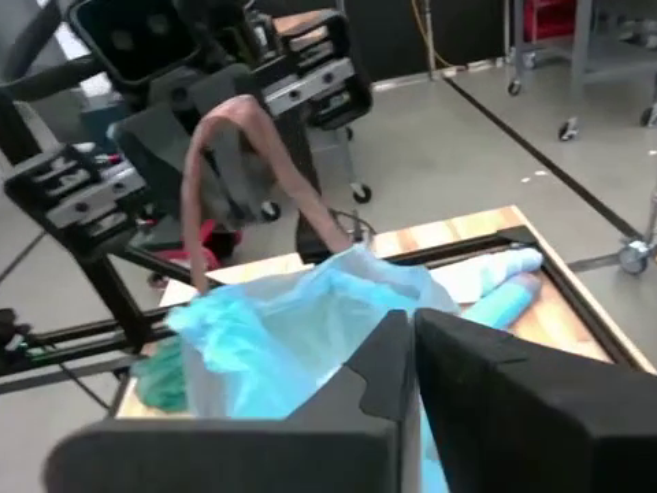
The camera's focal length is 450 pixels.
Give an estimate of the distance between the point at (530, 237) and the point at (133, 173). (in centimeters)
Roughly 74.2 centimeters.
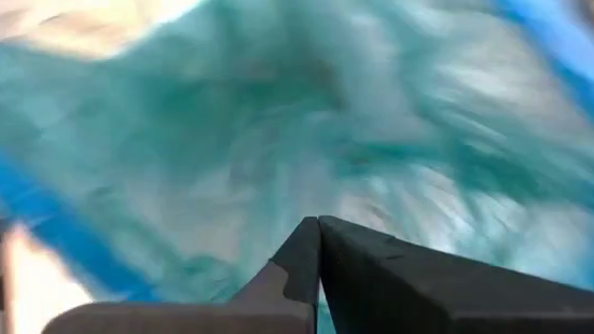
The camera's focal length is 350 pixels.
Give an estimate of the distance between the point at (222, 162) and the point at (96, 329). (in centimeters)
Roughly 15.3 centimeters.
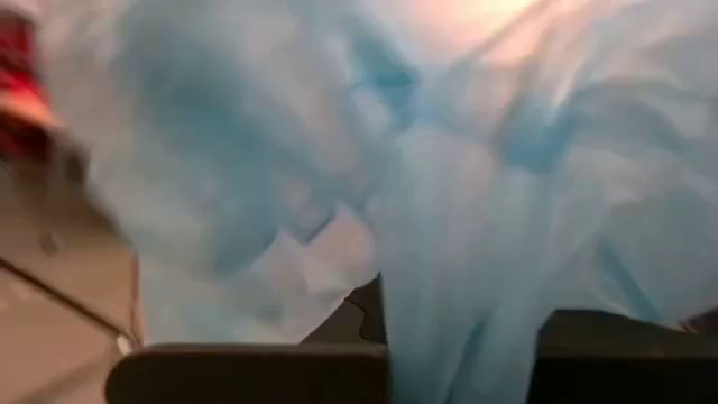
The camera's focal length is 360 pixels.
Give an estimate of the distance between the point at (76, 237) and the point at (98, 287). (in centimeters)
Roughly 87.6 centimeters.
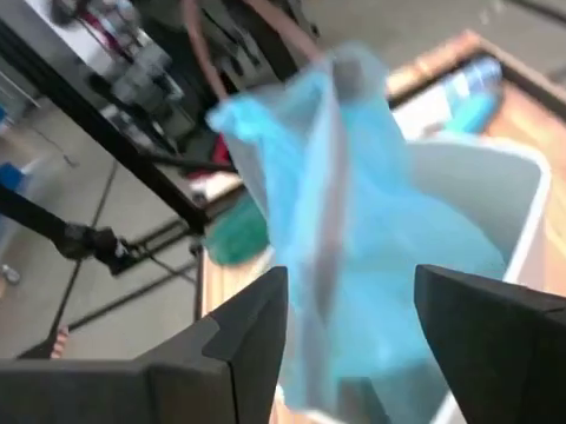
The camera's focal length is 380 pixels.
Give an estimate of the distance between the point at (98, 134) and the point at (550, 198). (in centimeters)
Roughly 77.5 centimeters.
